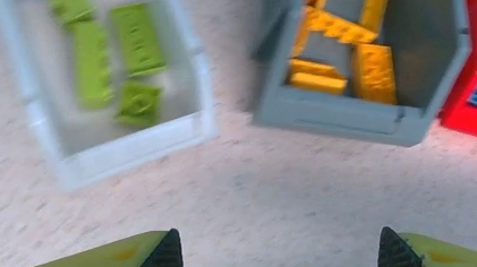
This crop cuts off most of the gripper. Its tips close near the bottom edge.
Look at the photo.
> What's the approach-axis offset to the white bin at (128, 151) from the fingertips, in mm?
195 millimetres.
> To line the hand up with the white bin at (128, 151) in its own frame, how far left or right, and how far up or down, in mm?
Left by 111 millimetres, then down by 109 millimetres.
